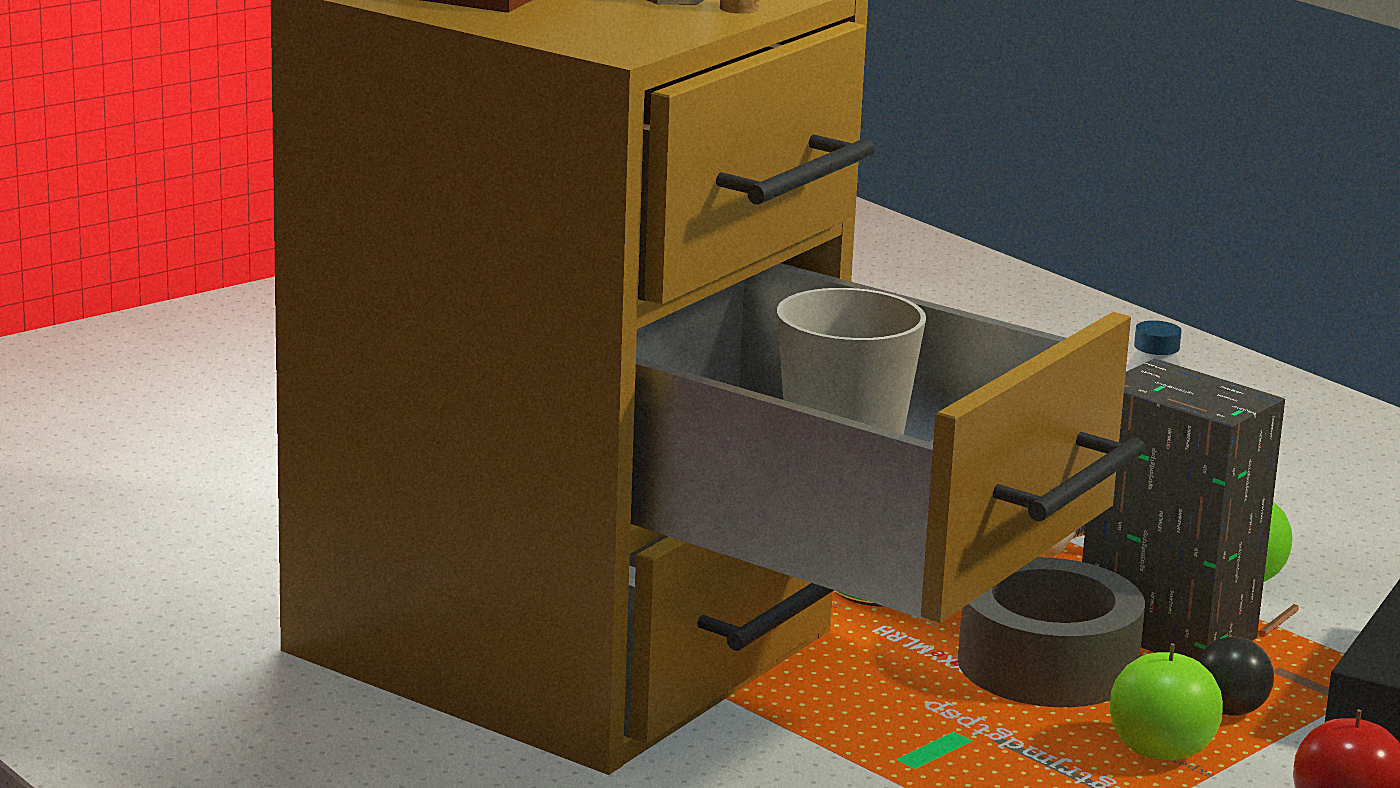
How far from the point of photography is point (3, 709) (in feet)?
5.819

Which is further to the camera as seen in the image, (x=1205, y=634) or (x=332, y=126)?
(x=1205, y=634)

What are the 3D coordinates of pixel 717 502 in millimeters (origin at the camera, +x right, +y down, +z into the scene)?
(10, 59, 1652)

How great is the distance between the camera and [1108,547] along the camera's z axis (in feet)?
6.235

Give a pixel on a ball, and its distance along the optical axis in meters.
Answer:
(1239, 673), 1.798 meters

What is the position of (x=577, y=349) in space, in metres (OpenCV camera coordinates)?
(-0.067, -0.024, 1.648)

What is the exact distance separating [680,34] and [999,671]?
45.2 centimetres

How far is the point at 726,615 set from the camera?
1772 mm

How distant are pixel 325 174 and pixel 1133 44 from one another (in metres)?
5.358

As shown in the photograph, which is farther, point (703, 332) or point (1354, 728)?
point (703, 332)

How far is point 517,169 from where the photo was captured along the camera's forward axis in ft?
5.367

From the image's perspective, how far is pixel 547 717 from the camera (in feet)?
5.716

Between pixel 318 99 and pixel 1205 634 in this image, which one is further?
pixel 1205 634

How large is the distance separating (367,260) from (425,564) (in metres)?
0.183

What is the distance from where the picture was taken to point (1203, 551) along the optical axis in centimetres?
185.4

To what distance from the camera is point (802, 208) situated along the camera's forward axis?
68.14 inches

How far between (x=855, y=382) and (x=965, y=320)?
0.351 feet

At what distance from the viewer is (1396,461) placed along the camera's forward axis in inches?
86.82
